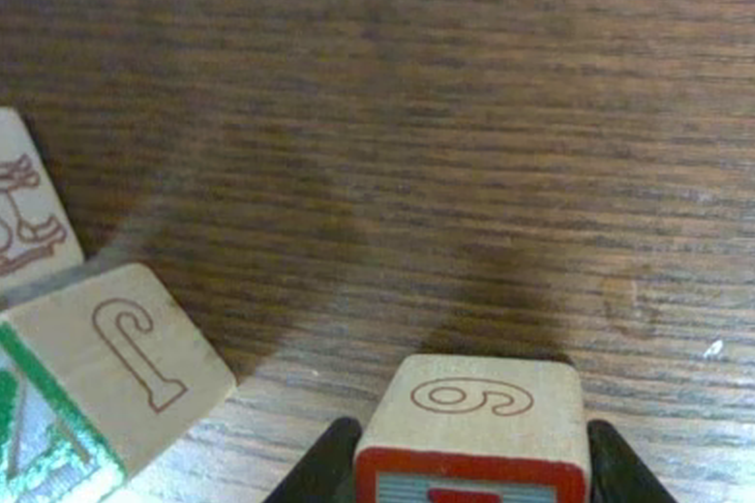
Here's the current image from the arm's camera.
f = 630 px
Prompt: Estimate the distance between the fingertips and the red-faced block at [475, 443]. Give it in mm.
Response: I estimate 20 millimetres.

